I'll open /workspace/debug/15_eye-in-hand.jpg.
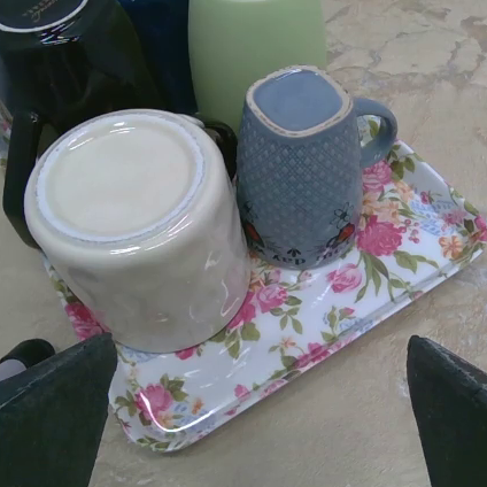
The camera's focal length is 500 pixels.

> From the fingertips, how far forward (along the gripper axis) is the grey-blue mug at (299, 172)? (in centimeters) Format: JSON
{"result_cm": 9.4}
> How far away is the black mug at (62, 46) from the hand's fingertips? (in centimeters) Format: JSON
{"result_cm": 15.8}
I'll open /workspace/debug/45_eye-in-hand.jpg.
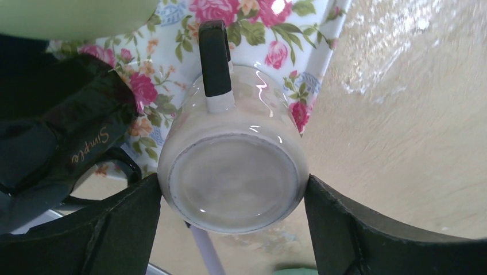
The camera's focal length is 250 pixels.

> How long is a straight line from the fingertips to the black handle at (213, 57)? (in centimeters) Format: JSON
{"result_cm": 7.5}
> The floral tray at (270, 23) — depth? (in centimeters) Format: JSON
{"result_cm": 17.3}
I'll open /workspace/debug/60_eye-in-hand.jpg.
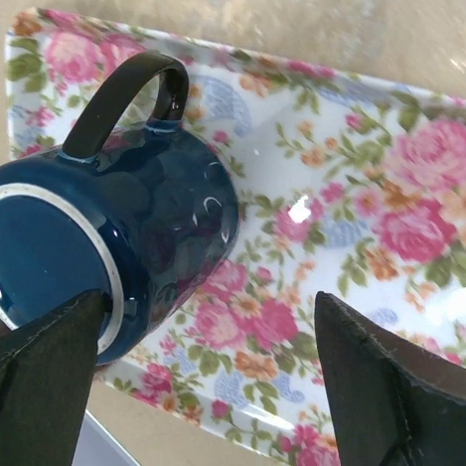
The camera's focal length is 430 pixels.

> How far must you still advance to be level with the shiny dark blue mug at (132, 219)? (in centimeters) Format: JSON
{"result_cm": 1.9}
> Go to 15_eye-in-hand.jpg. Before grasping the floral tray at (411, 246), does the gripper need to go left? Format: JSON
{"result": false}
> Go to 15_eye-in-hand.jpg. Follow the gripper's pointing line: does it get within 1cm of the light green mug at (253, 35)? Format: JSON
{"result": false}
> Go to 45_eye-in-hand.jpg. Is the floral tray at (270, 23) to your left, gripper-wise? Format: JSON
{"result": false}
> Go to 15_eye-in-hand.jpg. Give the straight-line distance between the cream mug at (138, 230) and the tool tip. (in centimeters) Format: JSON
{"result_cm": 6.8}
